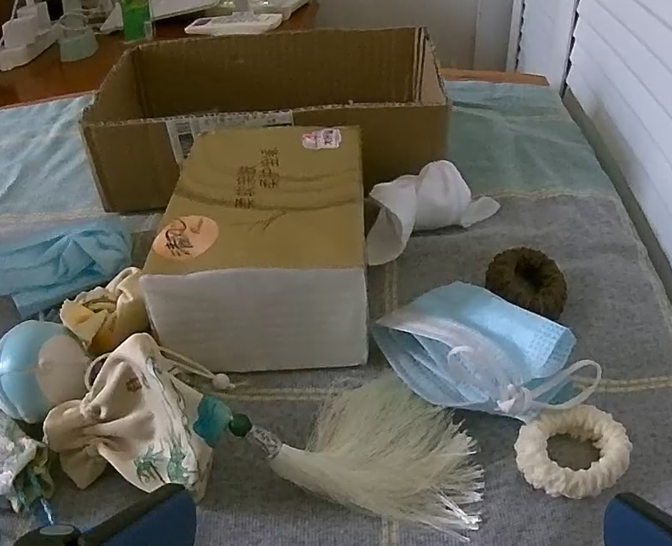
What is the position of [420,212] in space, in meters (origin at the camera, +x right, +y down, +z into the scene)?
(0.046, -0.034, 0.353)

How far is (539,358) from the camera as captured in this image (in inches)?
9.32

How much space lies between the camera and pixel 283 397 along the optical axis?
0.28 metres

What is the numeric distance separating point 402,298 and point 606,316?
0.345ft

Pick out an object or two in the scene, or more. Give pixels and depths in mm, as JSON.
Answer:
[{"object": "cream scrunchie", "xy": [574, 450], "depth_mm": 241}, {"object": "cream tassel", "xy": [391, 454], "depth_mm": 248}, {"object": "brown scrunchie", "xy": [524, 279], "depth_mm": 310}]

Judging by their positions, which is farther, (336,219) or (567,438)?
(336,219)

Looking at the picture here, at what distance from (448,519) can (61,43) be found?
2.915 ft

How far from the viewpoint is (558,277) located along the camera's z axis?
0.30m

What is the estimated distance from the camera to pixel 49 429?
23.4 centimetres

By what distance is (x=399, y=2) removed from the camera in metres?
1.03

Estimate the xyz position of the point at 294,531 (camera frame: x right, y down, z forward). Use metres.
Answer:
(-0.017, 0.096, 0.226)

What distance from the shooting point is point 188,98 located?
1.592 ft

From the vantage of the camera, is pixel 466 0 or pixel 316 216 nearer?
pixel 316 216

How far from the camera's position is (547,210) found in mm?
370

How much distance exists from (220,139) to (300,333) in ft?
0.43

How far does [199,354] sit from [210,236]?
53mm

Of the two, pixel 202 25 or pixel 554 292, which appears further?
pixel 202 25

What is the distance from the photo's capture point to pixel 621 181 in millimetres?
429
